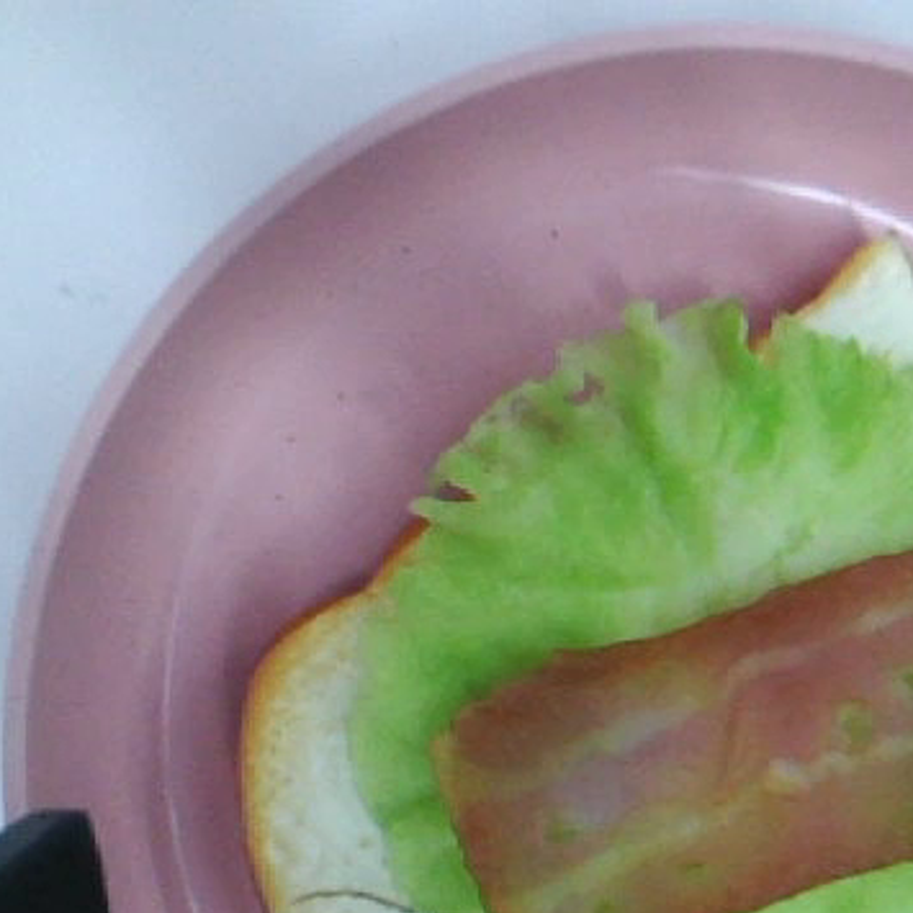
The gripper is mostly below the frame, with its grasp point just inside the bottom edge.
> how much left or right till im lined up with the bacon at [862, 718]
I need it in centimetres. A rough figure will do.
Maybe 3 cm to the right.
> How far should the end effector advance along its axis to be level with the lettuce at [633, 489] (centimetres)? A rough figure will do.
It's 7 cm.
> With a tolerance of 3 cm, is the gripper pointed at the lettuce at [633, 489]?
Yes
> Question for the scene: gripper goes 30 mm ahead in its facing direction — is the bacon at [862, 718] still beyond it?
Yes
